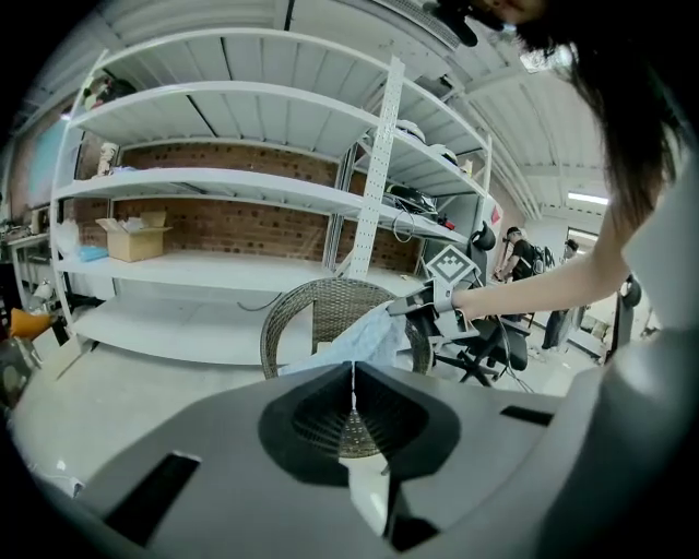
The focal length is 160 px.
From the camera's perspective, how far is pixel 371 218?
75.1 cm

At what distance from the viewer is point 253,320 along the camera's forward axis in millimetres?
1065

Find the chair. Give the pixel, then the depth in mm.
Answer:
[317,312], 623 mm

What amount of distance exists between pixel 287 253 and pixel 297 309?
849 mm

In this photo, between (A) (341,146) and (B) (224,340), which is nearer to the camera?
(B) (224,340)

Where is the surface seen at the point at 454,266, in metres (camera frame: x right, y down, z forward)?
(0.183, -0.027, 0.257)

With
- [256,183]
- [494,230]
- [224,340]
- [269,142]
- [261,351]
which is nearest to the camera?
[261,351]

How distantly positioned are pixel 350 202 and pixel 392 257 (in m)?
1.077

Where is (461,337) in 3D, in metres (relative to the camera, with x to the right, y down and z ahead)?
(0.190, 0.094, 0.240)

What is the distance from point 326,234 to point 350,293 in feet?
2.728

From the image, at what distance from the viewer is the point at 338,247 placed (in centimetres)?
140.4

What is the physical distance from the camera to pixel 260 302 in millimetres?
1274

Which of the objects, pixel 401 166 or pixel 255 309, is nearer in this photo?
pixel 401 166

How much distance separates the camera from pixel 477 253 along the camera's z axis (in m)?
0.967

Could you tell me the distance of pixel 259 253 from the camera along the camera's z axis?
1.199 meters

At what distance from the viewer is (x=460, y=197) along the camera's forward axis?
1257mm

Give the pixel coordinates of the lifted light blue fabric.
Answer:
(360, 341)

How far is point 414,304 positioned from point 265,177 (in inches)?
26.42

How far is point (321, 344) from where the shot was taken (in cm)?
65.8
